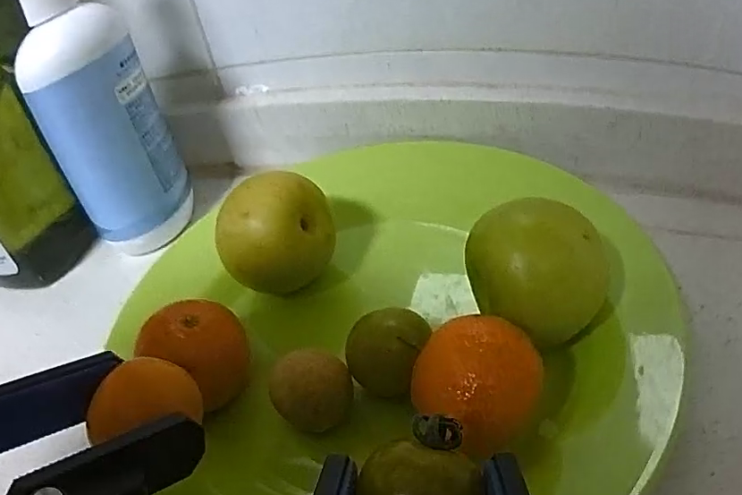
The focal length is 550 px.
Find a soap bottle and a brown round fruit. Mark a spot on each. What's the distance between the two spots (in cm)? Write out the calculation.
Soap bottle: at (80, 79), depth ≈ 19.2 cm
Brown round fruit: at (309, 386), depth ≈ 16.8 cm
Gap in the image plane ≈ 17.0 cm
Depth gap = 19.2 − 16.8 = 2.4 cm
Total distance = √(gap in the image plane² + depth gap²) = √(17.0² + 2.4²) = 17.2 cm
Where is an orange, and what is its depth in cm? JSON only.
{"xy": [199, 337], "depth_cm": 17.2}
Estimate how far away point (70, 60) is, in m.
0.185
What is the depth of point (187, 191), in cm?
27.4
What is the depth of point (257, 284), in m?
0.209
